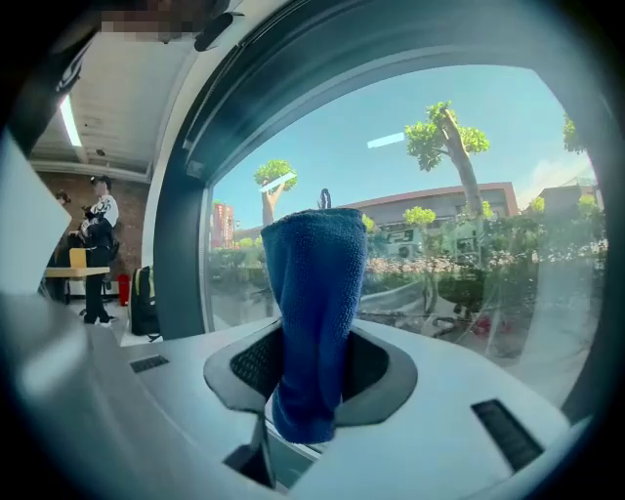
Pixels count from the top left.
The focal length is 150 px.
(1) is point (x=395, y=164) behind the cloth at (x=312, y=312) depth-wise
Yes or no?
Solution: Yes.
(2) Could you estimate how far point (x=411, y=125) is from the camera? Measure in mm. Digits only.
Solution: 120
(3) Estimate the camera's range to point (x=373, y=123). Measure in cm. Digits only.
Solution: 14.3
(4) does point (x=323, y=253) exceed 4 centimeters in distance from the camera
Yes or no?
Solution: Yes.
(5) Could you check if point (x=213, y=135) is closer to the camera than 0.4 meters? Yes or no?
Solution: Yes.
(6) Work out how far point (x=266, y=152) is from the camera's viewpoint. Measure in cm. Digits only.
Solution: 24.0
